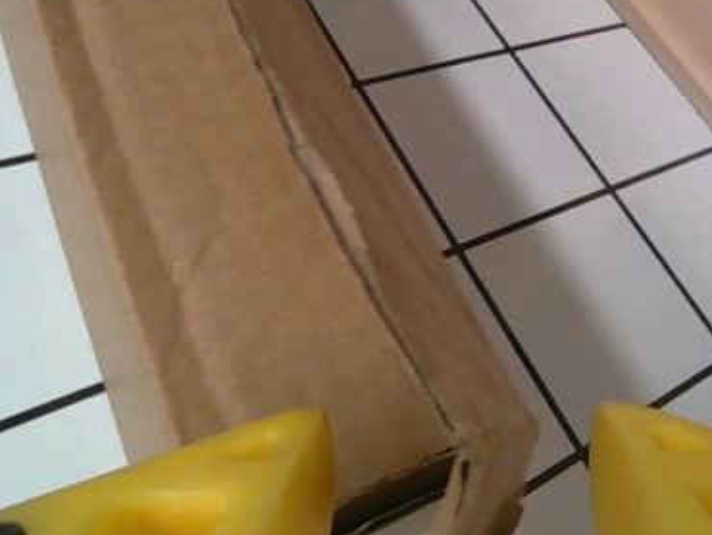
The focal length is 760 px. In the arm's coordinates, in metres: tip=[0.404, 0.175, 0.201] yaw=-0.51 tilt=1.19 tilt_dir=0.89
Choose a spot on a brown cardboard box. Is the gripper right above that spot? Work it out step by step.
Brown cardboard box: pixel (260, 272)
Spot straight below the gripper: (383, 516)
Error right in the picture ≈ -0.024 m
Error up in the picture ≈ 0.039 m
Picture right, in the arm's axes = (cos(yaw), sin(yaw)) = (cos(-0.51), sin(-0.51)) = (0.873, -0.488)
Picture up, in the arm's axes = (-sin(yaw), cos(yaw)) = (0.488, 0.873)
Move = error right × picture right + error up × picture up = -0.024 × (0.873, -0.488) + 0.039 × (0.488, 0.873) = (-0.002, 0.046) m
Goal = tip + move = (0.404, 0.175) + (-0.002, 0.046) = (0.402, 0.221) m
Length of the move = √((-0.002)² + 0.046²) = 0.046 m
Lined up (within 0.02 m)? 0.046 ≥ 0.02, so no
